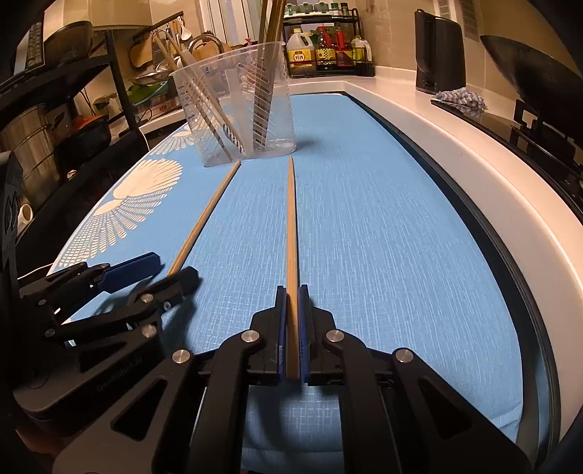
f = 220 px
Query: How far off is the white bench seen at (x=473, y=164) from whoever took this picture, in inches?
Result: ~5.2in
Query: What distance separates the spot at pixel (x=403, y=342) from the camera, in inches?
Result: ~3.9in
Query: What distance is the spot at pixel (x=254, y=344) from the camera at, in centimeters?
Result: ~7.3cm
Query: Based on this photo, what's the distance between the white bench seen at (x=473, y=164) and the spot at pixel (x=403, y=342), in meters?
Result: ~0.153m
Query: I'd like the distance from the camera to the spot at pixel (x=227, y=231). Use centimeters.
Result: ~18.1cm
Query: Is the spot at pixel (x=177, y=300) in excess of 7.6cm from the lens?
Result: yes
